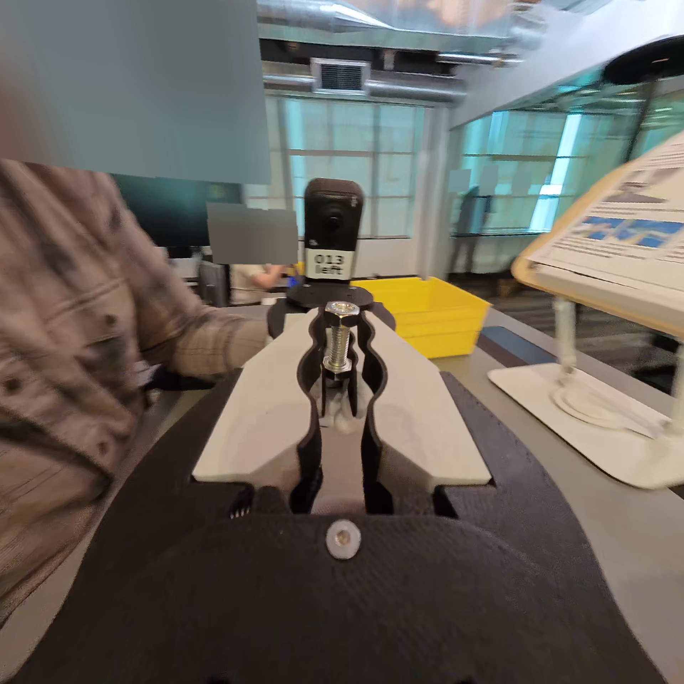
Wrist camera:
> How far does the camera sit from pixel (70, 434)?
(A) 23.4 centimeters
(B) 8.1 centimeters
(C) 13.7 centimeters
A
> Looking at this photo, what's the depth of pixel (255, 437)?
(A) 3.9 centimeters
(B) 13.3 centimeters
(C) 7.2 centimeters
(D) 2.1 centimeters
C
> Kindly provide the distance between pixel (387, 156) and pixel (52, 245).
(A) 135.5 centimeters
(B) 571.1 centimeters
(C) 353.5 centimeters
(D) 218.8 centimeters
B
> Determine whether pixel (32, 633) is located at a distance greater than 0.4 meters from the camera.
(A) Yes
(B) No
B
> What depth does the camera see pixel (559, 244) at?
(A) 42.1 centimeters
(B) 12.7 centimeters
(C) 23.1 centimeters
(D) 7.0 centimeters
A
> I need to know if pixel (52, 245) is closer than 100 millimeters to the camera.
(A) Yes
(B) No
B
